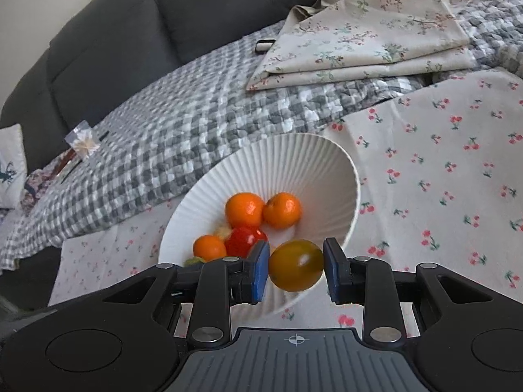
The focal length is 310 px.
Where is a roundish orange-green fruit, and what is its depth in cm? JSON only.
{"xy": [296, 265], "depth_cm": 12.7}
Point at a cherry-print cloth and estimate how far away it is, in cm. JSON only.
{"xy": [480, 176], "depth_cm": 22.6}
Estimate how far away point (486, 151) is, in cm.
23.6
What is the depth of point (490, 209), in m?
0.205
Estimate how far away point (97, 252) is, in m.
0.425
